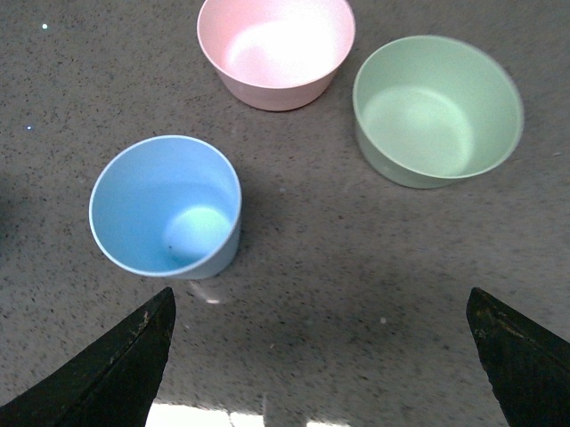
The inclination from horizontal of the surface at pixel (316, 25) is 58 degrees.
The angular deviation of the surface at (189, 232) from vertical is 87 degrees.
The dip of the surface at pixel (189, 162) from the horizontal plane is 85 degrees.
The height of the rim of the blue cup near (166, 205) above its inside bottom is 0.08 m.
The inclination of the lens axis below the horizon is 70 degrees.
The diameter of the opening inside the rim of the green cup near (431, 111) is 0.11 m.
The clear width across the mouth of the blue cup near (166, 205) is 0.07 m.
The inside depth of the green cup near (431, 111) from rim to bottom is 0.04 m.
